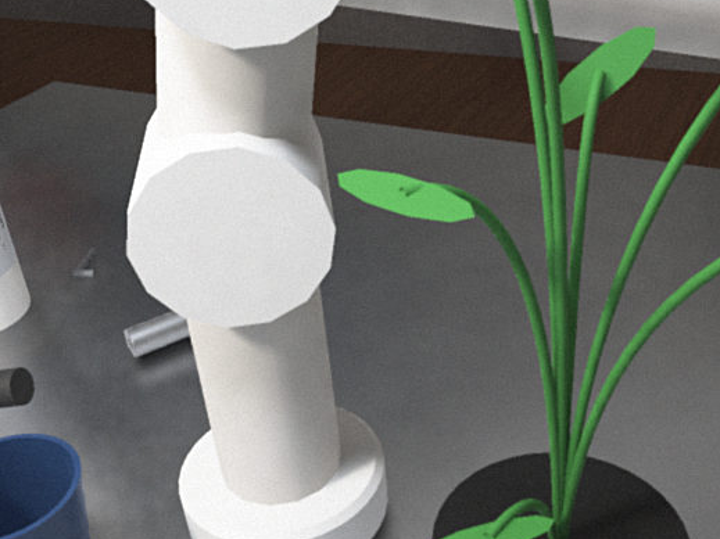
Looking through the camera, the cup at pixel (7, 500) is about 50 centimetres away.
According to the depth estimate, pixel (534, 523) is 33 centimetres from the camera.
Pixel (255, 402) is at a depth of 46 centimetres.
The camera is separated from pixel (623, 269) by 31 centimetres.
